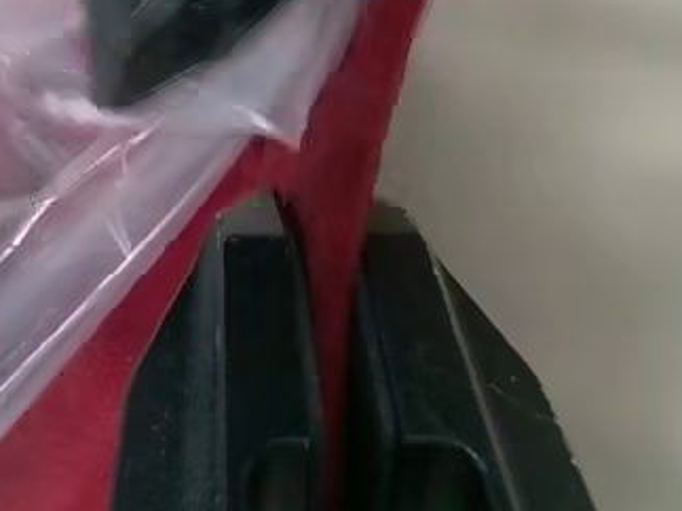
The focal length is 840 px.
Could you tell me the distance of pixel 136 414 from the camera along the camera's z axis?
63 millimetres

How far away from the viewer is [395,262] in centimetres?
7.4

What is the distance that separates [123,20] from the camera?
7.6cm

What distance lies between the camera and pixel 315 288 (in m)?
0.072

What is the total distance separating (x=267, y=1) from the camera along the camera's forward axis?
0.259 feet

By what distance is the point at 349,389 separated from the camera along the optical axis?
0.222 feet

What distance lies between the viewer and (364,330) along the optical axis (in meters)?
0.068

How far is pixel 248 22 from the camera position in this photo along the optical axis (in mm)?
79
